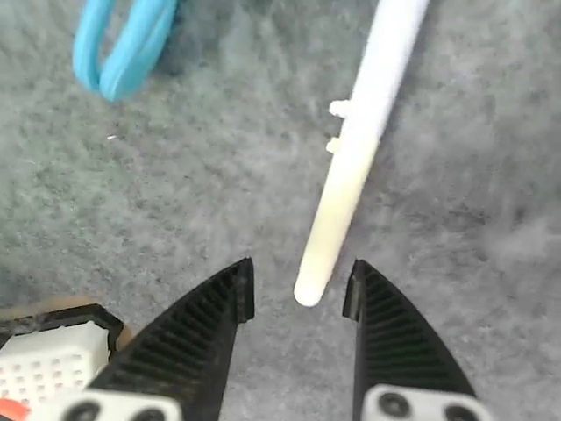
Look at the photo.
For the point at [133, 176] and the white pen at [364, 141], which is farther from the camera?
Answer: the point at [133, 176]
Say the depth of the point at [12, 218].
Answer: 15.8 centimeters
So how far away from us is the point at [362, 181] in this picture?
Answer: 13.0 centimeters
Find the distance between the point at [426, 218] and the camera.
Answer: 14.3 centimeters
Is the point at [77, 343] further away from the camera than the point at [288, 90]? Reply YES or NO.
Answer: YES
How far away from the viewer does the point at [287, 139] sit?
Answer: 13.3 centimeters
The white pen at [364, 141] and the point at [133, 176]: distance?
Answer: 8.3 centimeters
